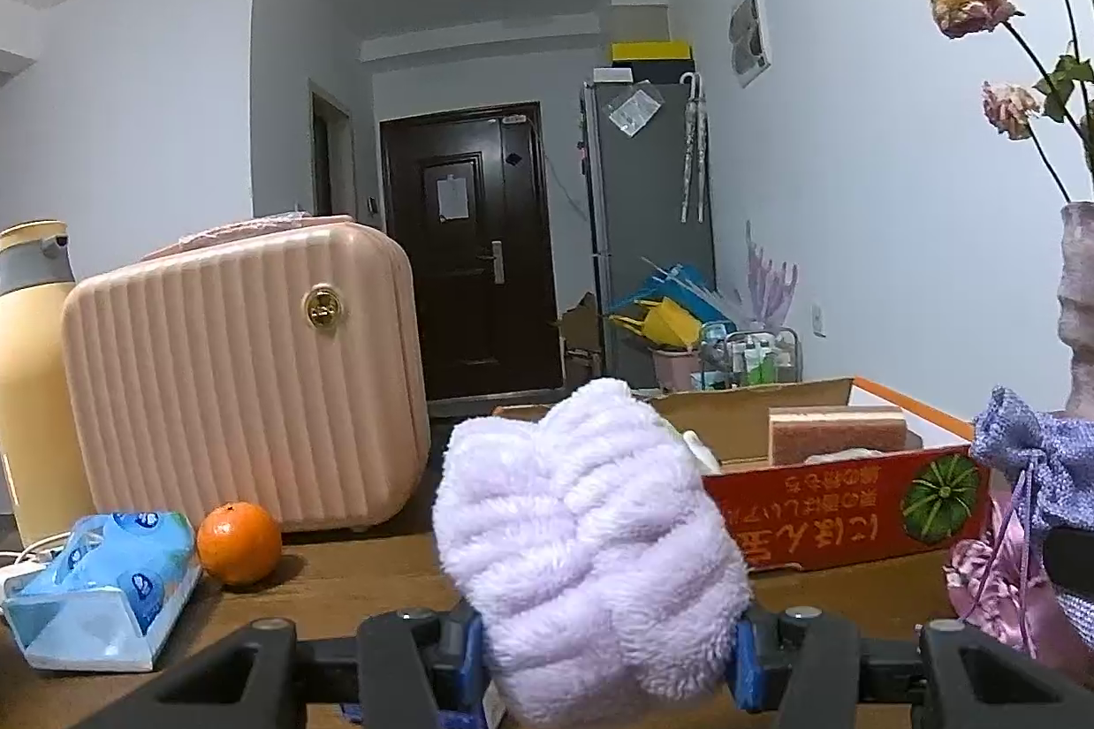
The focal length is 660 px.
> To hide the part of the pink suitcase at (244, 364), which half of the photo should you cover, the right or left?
left
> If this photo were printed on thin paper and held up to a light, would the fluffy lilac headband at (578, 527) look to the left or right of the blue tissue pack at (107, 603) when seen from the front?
right
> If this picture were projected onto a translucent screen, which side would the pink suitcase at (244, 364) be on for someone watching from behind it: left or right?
right
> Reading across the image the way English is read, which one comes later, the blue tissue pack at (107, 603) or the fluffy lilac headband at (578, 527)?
the fluffy lilac headband
